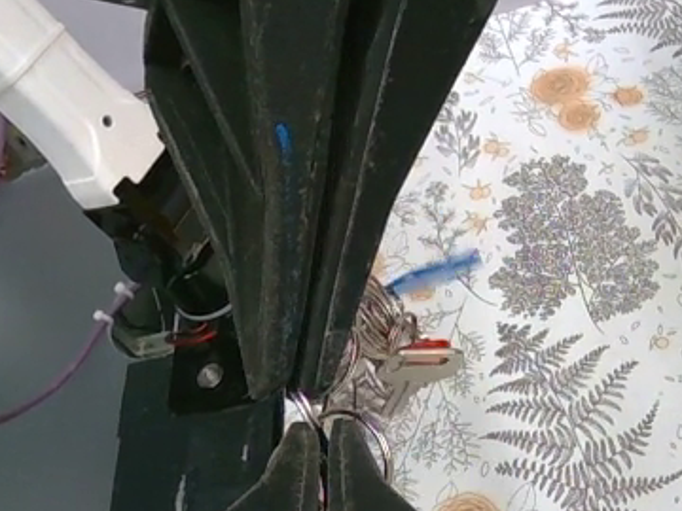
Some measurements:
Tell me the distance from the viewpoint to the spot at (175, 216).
47.4 centimeters
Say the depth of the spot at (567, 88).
60.5 centimeters
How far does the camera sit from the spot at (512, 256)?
51.6 centimeters
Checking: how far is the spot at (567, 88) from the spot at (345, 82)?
52.2 centimeters
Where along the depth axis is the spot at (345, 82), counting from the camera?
12.5 centimeters
